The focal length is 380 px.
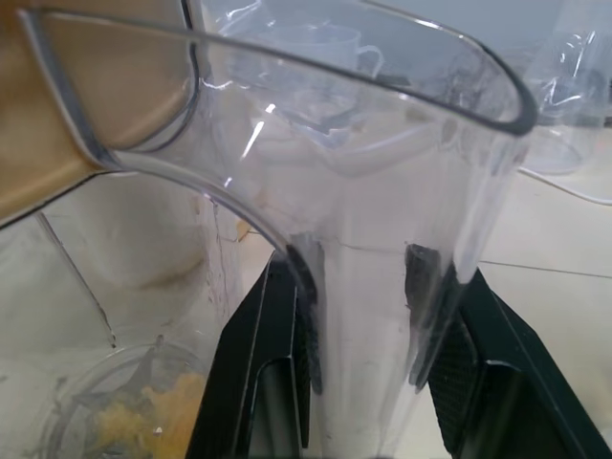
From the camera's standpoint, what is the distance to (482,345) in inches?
2.44

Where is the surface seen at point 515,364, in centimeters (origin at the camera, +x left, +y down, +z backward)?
(-3.4, 2.1, -6.0)

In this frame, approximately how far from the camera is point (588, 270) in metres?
0.267

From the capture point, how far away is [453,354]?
6.8 cm

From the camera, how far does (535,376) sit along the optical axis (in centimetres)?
5.9

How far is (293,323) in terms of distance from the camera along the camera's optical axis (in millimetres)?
65

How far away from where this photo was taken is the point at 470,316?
6.7 cm

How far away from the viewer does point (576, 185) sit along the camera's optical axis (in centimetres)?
35.5

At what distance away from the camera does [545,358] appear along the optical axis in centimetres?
6.2

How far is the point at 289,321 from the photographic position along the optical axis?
0.066m
